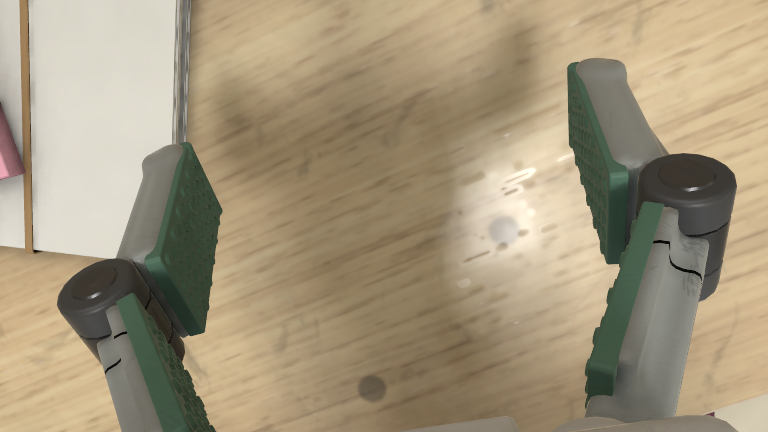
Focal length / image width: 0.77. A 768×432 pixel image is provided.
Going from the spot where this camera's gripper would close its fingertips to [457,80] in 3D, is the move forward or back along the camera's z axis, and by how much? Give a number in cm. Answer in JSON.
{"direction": "forward", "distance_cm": 7.7}

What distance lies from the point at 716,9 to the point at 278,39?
16.8cm

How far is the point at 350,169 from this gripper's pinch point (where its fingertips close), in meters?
0.088

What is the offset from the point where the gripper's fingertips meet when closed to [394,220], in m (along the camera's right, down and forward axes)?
(0.005, 0.018, 0.090)

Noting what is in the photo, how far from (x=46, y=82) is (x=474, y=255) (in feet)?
0.607

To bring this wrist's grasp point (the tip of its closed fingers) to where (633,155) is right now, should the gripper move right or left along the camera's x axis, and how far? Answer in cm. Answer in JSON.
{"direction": "right", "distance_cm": 4.8}

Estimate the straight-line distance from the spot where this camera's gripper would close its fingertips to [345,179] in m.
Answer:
0.090

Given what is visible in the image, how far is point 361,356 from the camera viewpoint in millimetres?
261

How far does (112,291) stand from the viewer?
0.374ft

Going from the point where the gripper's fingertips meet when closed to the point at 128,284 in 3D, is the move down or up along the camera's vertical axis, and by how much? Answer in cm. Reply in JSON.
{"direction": "down", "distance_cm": 3.0}

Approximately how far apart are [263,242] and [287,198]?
22 millimetres

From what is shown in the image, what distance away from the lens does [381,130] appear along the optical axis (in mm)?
241

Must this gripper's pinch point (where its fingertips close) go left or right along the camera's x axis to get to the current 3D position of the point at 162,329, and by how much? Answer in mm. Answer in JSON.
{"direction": "left", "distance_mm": 46}

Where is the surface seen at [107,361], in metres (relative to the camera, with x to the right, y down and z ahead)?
(-0.051, 0.027, 0.110)

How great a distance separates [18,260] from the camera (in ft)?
0.867

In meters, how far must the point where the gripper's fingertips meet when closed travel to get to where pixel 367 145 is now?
0.086

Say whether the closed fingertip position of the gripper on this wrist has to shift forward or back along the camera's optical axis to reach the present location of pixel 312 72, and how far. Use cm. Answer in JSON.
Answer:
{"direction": "forward", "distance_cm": 8.1}

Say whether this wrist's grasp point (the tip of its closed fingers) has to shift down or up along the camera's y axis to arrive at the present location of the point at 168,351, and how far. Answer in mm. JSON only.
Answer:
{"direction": "down", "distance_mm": 42}

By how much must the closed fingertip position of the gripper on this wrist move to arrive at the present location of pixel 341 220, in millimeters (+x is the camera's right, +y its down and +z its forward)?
(-17, 18, 92)

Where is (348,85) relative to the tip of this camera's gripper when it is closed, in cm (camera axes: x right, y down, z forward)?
(-1.4, -3.6, 8.1)
